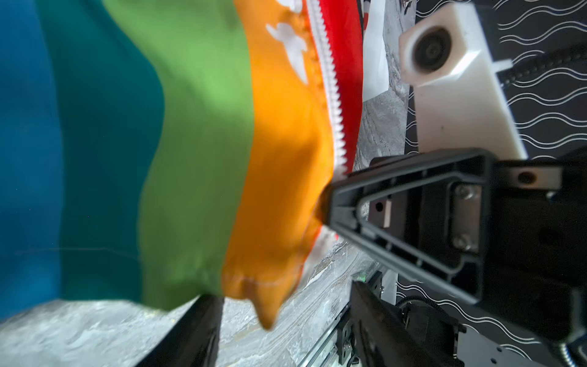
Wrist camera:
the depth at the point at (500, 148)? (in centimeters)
Roughly 10.9cm from the viewpoint.
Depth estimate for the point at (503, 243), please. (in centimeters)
Approximately 9.6cm.
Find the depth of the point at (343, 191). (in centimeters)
It's about 8.3cm away.
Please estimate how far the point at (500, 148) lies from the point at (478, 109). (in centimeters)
My estimate is 2.2cm.
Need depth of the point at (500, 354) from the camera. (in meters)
Close to 0.269m.
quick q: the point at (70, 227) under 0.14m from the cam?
yep
